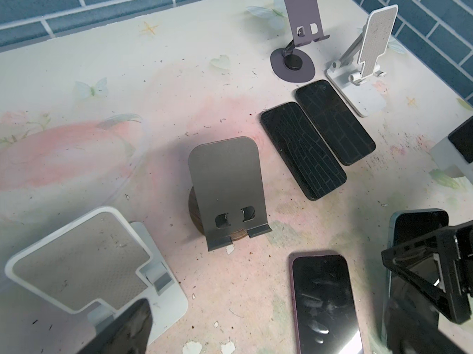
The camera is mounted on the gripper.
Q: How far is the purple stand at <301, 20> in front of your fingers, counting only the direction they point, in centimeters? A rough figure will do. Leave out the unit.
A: 35
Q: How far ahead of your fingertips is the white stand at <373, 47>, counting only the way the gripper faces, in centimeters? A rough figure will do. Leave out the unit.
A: 35
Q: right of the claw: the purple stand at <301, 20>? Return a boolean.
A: true
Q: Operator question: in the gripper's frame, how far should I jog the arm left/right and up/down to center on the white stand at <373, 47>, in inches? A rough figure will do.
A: right by 7, then up by 3
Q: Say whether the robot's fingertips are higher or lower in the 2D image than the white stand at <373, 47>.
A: lower
